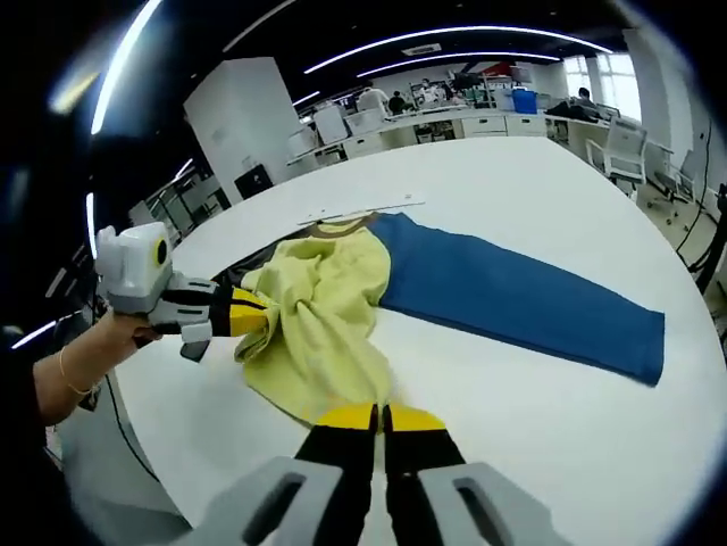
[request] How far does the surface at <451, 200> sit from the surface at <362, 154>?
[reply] about 202 centimeters
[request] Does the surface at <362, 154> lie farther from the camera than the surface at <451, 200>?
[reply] yes
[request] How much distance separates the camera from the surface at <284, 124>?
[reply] about 241 centimeters
